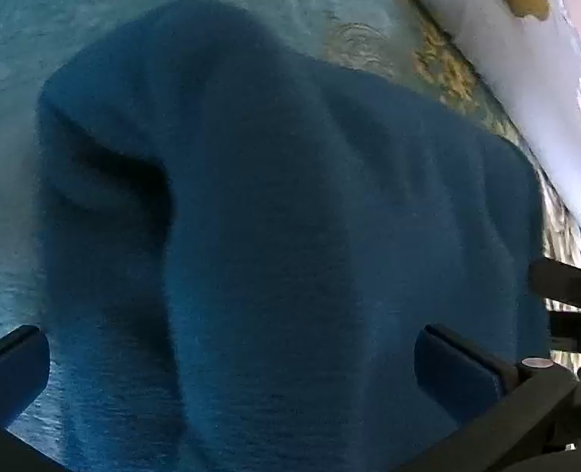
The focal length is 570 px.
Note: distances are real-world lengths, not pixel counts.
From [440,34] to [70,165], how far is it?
1.352 feet

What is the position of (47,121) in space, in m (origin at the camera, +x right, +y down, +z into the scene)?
(-0.074, -0.034, 0.161)

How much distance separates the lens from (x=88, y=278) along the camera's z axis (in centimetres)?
15.2

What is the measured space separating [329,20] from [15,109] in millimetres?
217

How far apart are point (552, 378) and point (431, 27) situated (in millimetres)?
432

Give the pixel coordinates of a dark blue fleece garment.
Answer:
[268, 176]

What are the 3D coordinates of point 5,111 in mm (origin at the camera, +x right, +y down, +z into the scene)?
(-88, -38, 157)

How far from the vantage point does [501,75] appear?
20.92 inches

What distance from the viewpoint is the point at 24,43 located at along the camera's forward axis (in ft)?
0.548

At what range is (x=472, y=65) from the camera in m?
0.527

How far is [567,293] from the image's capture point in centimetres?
27.3

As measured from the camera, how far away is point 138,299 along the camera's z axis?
0.151 m

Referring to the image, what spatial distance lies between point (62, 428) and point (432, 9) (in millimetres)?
438

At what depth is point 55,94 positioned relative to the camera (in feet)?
0.508

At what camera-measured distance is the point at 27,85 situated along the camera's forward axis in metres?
0.165
